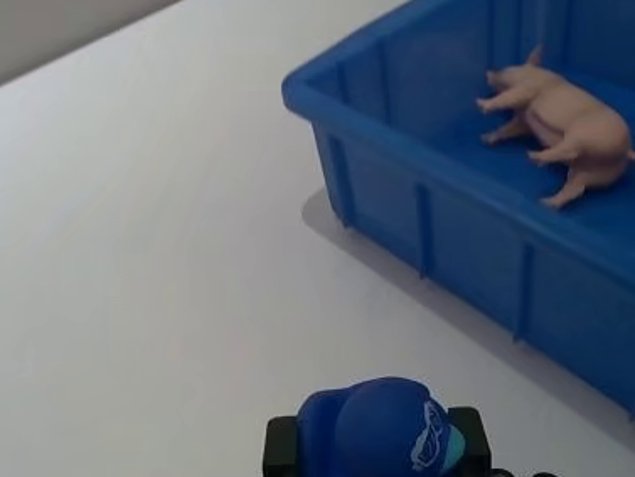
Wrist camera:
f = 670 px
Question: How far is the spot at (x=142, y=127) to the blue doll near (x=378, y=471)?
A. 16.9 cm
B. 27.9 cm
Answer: B

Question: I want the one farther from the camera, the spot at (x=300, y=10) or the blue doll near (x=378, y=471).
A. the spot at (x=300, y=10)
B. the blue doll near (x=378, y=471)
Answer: A

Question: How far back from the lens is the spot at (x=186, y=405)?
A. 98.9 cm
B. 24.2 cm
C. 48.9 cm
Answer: B

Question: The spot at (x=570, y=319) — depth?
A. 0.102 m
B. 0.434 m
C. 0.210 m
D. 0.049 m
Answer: C

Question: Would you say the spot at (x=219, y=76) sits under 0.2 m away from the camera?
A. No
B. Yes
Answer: A

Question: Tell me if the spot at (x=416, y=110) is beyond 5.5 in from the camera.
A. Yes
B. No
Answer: A

